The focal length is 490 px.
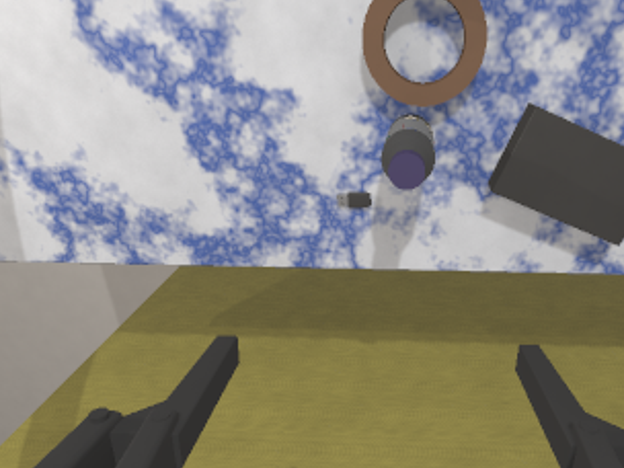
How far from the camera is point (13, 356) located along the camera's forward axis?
1.967 m

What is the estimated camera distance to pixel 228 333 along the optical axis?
0.974m

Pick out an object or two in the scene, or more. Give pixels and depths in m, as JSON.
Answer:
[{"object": "box", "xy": [575, 175], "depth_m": 0.463}, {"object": "plug", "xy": [356, 200], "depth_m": 0.551}, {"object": "bottle", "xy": [409, 152], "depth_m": 0.395}]

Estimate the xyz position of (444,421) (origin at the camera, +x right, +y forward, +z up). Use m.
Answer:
(0.198, 0.688, -0.280)

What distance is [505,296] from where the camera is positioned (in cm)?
101.2

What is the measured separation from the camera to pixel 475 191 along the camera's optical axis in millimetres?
527

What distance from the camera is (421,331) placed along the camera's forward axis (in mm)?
917

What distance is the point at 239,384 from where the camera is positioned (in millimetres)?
822

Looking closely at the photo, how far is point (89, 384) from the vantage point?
2.834ft

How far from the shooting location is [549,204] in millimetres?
478
